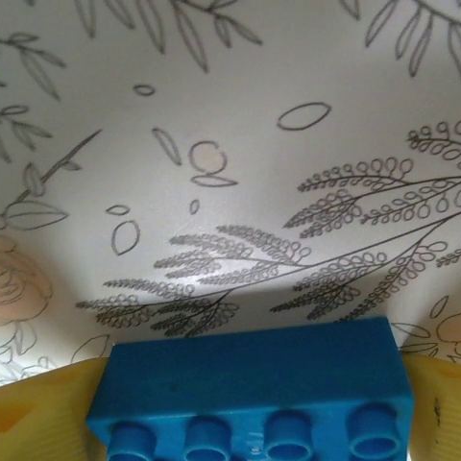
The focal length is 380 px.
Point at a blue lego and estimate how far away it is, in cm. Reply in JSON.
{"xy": [320, 393], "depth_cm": 7.0}
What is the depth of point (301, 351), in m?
0.08
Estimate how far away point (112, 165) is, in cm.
6.3
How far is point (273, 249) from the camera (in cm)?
7.2
